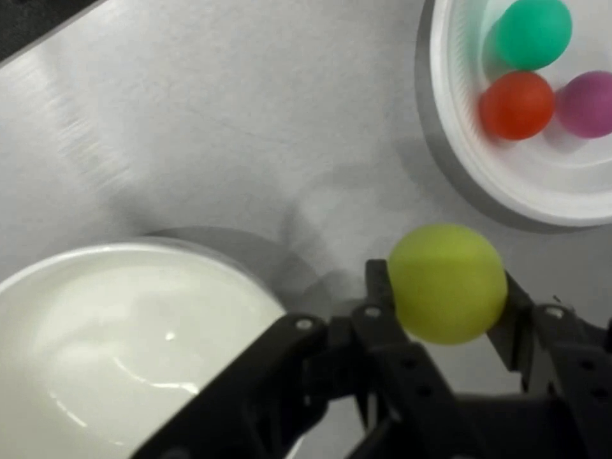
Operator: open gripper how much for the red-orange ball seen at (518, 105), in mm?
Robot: Approximately 42 mm
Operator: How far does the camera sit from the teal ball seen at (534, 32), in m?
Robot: Approximately 0.245 m
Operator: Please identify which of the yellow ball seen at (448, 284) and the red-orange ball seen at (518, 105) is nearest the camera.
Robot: The yellow ball
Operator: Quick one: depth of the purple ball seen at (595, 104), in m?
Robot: Approximately 0.263 m
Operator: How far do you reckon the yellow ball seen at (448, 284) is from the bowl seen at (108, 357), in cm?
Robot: Approximately 23.8 cm
